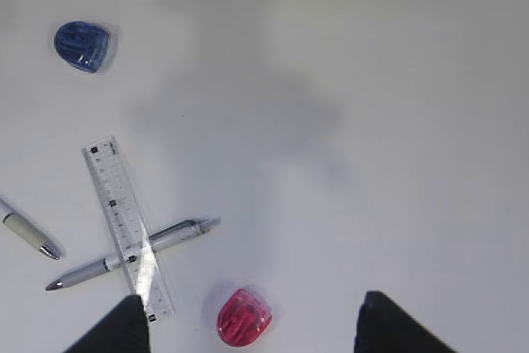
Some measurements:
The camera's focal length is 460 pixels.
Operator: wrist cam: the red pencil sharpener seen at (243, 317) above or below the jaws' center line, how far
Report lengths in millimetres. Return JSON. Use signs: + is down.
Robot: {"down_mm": 155}
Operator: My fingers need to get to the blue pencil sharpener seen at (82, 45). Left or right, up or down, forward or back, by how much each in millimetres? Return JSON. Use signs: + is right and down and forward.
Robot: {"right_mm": -131, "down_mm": -36, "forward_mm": 312}
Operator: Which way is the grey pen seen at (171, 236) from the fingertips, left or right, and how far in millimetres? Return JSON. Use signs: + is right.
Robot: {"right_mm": -59}
